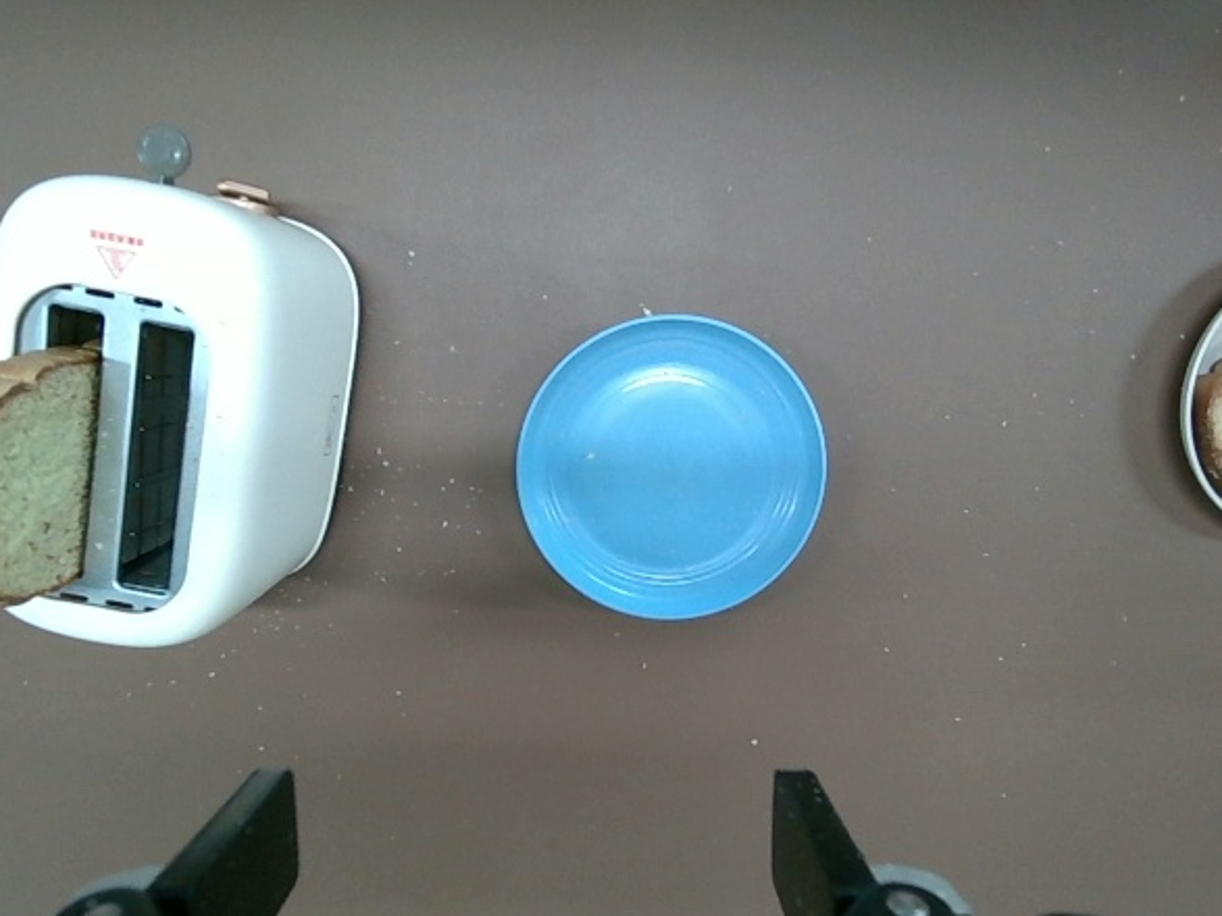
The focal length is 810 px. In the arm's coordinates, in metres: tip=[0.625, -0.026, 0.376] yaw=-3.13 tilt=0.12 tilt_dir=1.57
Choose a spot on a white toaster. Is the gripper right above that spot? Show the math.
White toaster: at (269, 371)
Spot straight below the gripper: (572, 458)
Gap right in the image ≈ -0.139 m
Gap up in the image ≈ 0.070 m
Image right, in the arm's axes = (cos(yaw), sin(yaw)) = (cos(-3.13), sin(-3.13)) = (-1.000, -0.012)
Image up, in the arm's axes = (-sin(yaw), cos(yaw)) = (0.012, -1.000)
Move = gap right · image right + gap up · image up = -0.139 · (-1.000, -0.012) + 0.070 · (0.012, -1.000) = (0.140, -0.068) m
Goal = tip + move = (0.625, -0.026) + (0.140, -0.068) = (0.765, -0.094) m
Length of the move = √(0.140² + (-0.068)²) = 0.156 m
Lined up (within 0.02 m)? 0.156 ≥ 0.02, so no
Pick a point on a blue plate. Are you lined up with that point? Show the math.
Blue plate: at (671, 467)
Spot straight below the gripper: (572, 458)
Gap right in the image ≈ 0.065 m
Gap up in the image ≈ -0.008 m
Image right, in the arm's axes = (cos(yaw), sin(yaw)) = (cos(-3.13), sin(-3.13)) = (-1.000, -0.012)
Image up, in the arm's axes = (-sin(yaw), cos(yaw)) = (0.012, -1.000)
Move = gap right · image right + gap up · image up = 0.065 · (-1.000, -0.012) + (-0.008) · (0.012, -1.000) = (-0.065, 0.007) m
Goal = tip + move = (0.625, -0.026) + (-0.065, 0.007) = (0.560, -0.019) m
Length of the move = √((-0.065)² + 0.007²) = 0.065 m
Lined up (within 0.02 m)? 0.065 ≥ 0.02, so no
